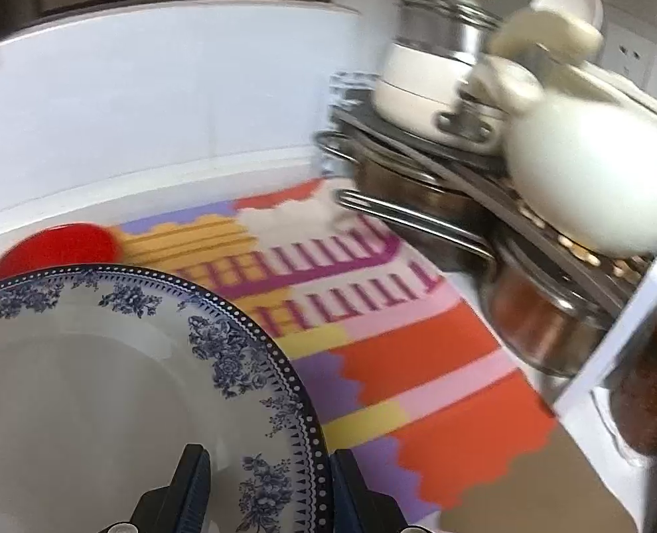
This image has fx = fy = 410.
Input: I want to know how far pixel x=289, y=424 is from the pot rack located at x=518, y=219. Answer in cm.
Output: about 24.7 cm
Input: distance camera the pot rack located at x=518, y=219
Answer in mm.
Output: about 288 mm
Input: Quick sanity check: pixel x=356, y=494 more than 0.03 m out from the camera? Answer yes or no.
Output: yes
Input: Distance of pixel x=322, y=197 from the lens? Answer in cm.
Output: about 49.2 cm
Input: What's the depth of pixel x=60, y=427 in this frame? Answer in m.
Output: about 0.130 m
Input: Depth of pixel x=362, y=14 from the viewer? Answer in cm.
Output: about 43.6 cm
